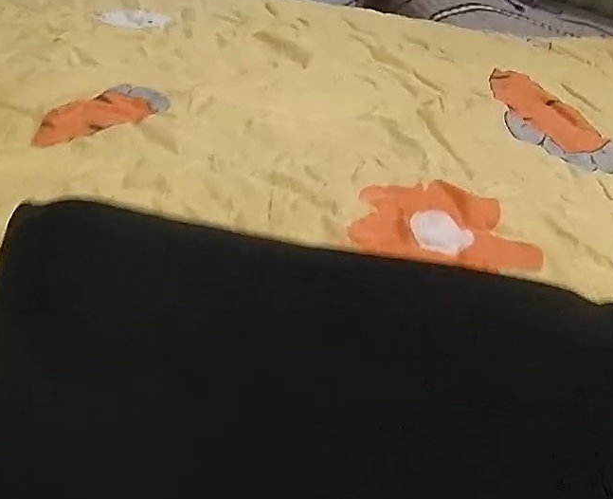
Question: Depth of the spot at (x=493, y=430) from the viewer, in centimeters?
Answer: 19.3cm.

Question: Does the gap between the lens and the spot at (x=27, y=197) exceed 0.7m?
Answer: No.

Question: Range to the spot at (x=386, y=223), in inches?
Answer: 12.9in.

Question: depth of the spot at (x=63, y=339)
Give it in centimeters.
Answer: 19.4cm.

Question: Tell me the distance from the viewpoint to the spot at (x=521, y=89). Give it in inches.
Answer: 22.8in.

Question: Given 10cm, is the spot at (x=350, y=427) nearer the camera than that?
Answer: No.

